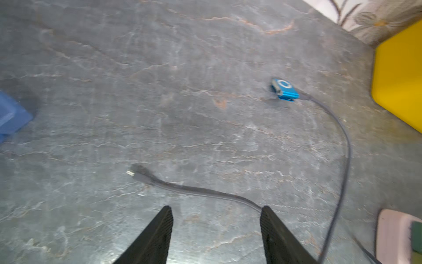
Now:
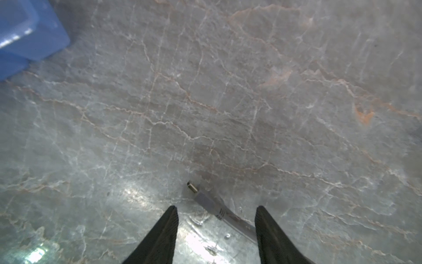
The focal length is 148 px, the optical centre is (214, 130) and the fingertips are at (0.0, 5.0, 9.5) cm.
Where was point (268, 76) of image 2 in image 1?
[161, 99]
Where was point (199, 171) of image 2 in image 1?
[135, 164]
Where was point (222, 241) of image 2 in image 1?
[161, 200]
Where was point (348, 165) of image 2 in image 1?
[222, 131]
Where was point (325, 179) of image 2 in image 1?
[212, 143]
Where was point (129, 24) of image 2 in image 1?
[69, 97]
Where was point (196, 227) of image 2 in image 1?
[141, 198]
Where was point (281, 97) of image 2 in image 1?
[172, 108]
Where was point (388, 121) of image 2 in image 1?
[235, 102]
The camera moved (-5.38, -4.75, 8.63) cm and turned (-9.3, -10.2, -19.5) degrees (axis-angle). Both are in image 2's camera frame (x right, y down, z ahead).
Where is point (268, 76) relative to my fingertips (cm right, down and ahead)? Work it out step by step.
Match in image 1: (161, 99)
Lens distortion: small
Without the rotation = (161, 99) rotated by (9.3, 10.2, 19.5) degrees = (204, 63)
Parallax in x = 204 - 268 = -64 px
Pixels from centre = 204 - 214 = -10 px
Depth = (focal length * move right - pixels from centre * move ahead) / parallax = (148 * (-5.38) - (-10) * 8.63) / (-64) = (-796.24 - (-86.3)) / (-64) = -709.94 / (-64) = 11.1 cm
Right of the camera ≈ 4.1 cm
Down from the camera ≈ -3.8 cm
Offset = (right, down, depth) - fingertips = (4.1, -3.8, 11.1) - (0.0, 5.0, 9.5) = (4.1, -8.8, 1.6) cm
Between the fingers? no
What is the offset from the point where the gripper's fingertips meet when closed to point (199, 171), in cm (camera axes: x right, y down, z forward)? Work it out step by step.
Match in image 1: (135, 164)
Lens distortion: small
Without the rotation = (135, 164) rotated by (9.3, 10.2, 19.5) degrees = (164, 117)
Parallax in y = 117 - 171 = -54 px
Pixels from centre = 117 - 130 = -13 px
Depth = (focal length * move down - pixels from centre * move ahead) / parallax = (148 * (-4.75) - (-13) * 8.63) / (-54) = (-703 - (-112.19)) / (-54) = -590.81 / (-54) = 10.9 cm
Right of the camera = (x - centre x) * depth / focal length = (199 - 214) * 10.9 / 148 = -1.1 cm
Down from the camera = (y - centre y) * depth / focal length = (171 - 130) * 10.9 / 148 = 3.0 cm
Offset = (right, down, depth) - fingertips = (-1.1, 3.0, 10.9) - (0.0, 5.0, 9.5) = (-1.1, -2.0, 1.4) cm
Between the fingers? no
